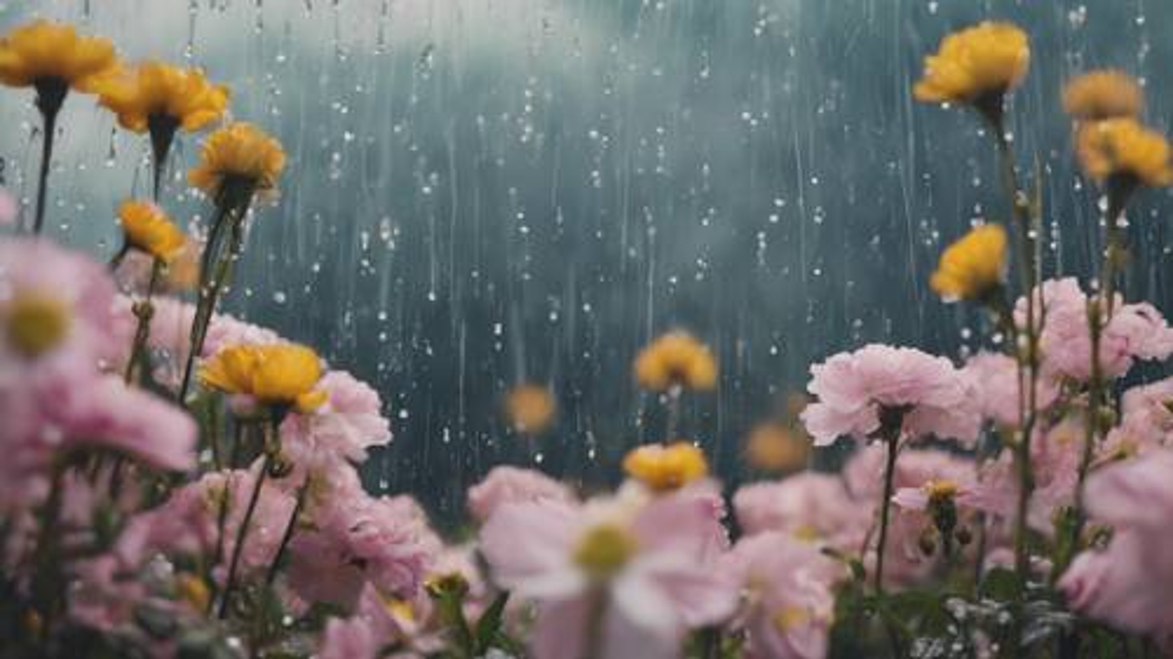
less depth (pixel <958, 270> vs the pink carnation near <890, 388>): Pixel <958, 270>
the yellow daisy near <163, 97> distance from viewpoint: 29 inches
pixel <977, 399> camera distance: 33 inches
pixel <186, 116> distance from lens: 29 inches
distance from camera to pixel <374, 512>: 31 inches
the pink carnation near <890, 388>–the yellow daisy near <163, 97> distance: 12 inches
